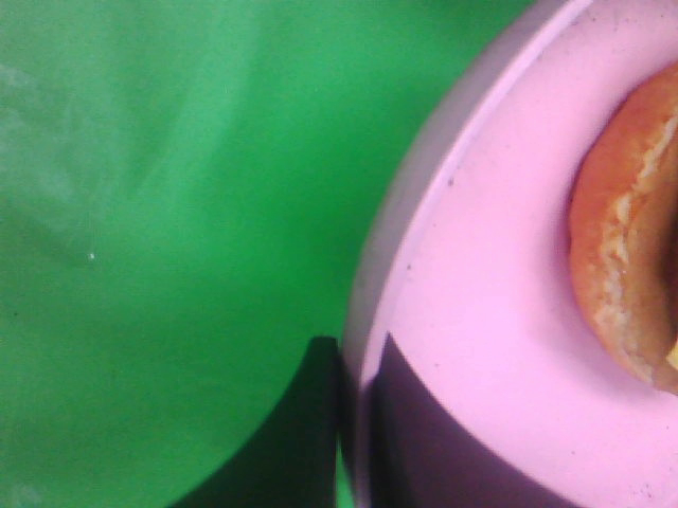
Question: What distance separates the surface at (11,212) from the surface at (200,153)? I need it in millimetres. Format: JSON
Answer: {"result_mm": 67}

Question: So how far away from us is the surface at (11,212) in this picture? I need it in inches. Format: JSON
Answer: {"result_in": 7.1}

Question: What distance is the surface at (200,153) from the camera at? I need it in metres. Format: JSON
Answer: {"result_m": 0.205}

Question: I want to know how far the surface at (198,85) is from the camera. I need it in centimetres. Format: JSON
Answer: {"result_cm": 20.0}

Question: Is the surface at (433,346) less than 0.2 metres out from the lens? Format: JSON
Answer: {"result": true}

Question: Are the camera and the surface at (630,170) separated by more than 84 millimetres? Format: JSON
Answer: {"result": true}

